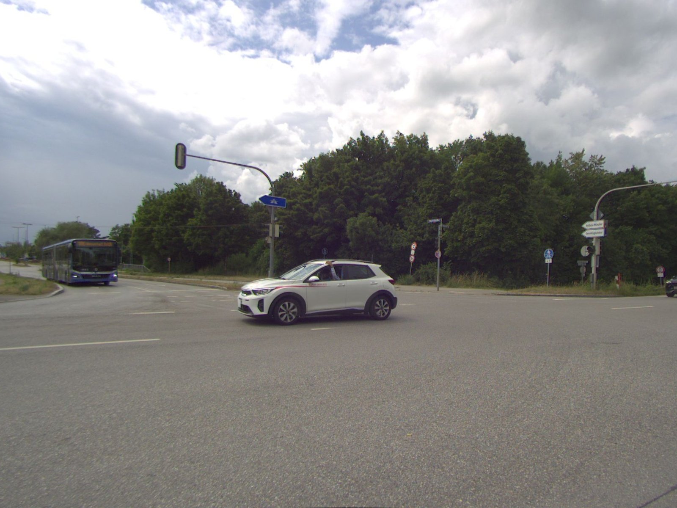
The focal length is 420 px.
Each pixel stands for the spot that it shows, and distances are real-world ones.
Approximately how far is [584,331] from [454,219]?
77.4 ft

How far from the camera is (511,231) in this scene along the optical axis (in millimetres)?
29943

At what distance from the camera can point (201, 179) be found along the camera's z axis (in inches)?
2790

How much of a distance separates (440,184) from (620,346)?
1242 inches

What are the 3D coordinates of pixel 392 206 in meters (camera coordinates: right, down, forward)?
(6.44, -5.44, 49.61)

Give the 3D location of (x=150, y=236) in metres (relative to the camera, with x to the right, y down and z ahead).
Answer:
(-29.82, -2.66, 67.36)

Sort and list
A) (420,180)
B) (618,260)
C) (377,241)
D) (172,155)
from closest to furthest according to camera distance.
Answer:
(172,155) → (377,241) → (420,180) → (618,260)

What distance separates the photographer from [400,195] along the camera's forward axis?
4357 cm

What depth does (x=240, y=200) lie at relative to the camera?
6119cm

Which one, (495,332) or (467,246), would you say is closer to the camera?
(495,332)

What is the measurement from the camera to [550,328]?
913 cm

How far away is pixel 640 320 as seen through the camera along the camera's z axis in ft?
34.5

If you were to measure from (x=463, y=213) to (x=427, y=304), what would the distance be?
771 inches

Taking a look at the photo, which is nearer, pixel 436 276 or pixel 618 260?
pixel 436 276

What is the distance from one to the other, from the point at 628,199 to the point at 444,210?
23.1 meters

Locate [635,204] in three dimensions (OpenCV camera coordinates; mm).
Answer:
(34203, -5447, 46870)

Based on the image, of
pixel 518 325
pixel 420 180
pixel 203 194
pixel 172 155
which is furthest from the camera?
pixel 203 194

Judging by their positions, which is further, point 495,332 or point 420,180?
point 420,180

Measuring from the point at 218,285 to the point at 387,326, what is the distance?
51.0 ft

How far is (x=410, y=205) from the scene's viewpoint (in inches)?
1635

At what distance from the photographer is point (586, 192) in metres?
47.7

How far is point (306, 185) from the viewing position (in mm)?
43925

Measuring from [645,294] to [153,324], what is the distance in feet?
73.7
